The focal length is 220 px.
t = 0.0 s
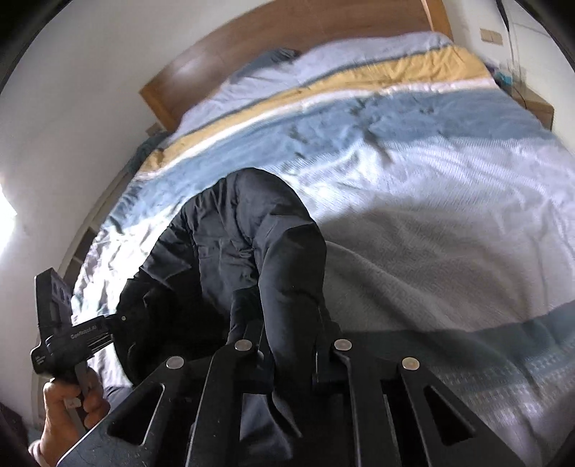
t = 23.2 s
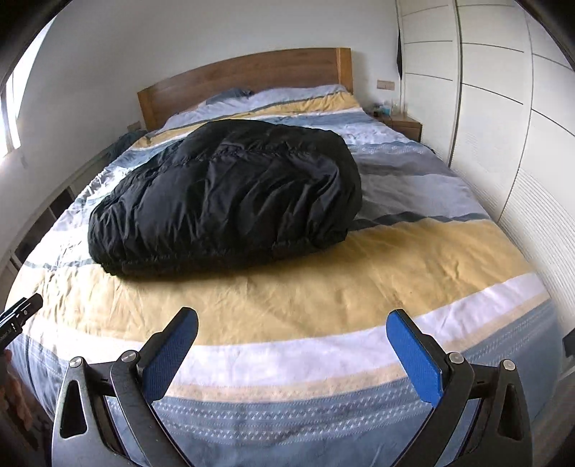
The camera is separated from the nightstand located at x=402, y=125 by 136.3 cm.
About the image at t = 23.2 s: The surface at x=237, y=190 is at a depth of 27.7 cm.
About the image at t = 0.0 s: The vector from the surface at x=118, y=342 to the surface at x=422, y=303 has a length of 29.7 cm.
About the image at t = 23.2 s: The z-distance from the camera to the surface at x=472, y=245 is 31.0 cm.
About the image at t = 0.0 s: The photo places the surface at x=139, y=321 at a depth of 17.2 cm.
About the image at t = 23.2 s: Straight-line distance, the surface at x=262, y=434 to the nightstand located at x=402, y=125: 184.3 cm.
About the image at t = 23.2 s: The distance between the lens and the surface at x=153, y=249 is 28.2 cm.
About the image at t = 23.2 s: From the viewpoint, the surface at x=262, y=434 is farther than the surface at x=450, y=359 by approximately 10.2 cm.
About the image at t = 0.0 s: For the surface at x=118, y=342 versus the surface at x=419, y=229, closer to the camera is the surface at x=118, y=342.
